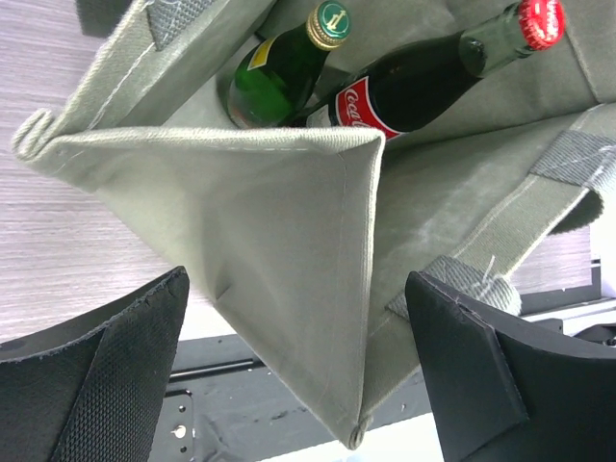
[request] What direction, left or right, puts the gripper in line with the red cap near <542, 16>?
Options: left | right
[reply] right
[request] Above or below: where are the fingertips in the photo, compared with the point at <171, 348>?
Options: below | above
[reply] above
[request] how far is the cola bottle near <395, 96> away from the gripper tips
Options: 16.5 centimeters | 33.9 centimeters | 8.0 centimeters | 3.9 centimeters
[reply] 16.5 centimeters
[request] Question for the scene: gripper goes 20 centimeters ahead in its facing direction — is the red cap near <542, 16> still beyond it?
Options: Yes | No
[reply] No
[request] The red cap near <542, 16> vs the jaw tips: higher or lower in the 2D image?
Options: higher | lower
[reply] higher
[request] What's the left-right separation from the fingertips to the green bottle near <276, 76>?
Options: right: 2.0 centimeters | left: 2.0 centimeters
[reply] left: 2.0 centimeters
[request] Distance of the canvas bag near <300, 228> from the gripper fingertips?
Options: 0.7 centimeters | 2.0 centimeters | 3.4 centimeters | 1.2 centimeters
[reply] 3.4 centimeters
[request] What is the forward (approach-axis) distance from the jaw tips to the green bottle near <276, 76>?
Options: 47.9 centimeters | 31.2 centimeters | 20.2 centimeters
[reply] 20.2 centimeters
